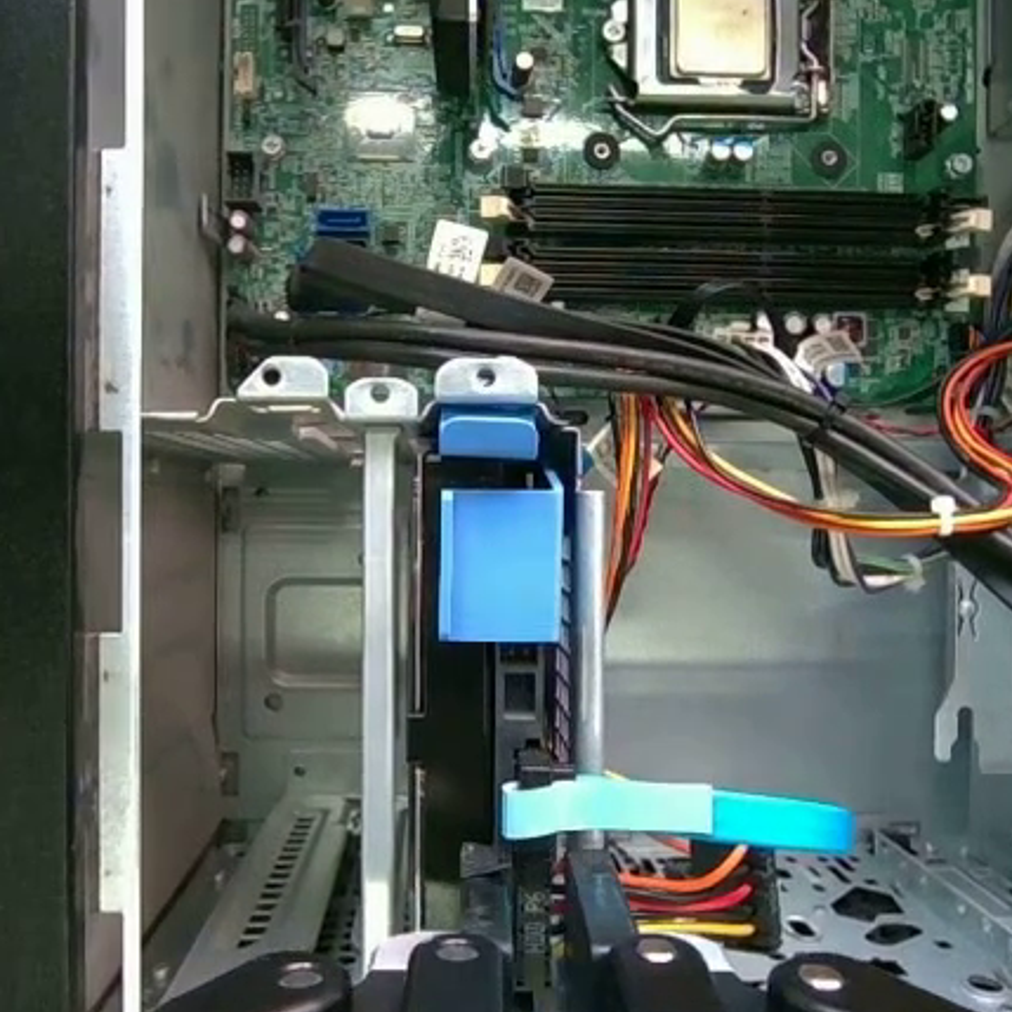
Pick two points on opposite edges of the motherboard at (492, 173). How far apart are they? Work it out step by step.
Real size ~ 24.3 cm
Edge pixels: (225, 173), (977, 173)
Apparent size = 977 - 225 = 752 px
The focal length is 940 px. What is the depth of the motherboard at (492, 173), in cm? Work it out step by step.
Distance from the camera = focal length * real size / apparent size = 940 * 24.3 / 752 = 30.4 cm
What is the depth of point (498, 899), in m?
0.16
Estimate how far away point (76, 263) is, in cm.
14.0
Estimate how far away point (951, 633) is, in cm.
25.9
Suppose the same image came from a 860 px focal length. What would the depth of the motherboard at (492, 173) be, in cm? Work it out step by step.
Distance from the camera = focal length * real size / apparent size = 860 * 24.3 / 752 = 27.8 cm
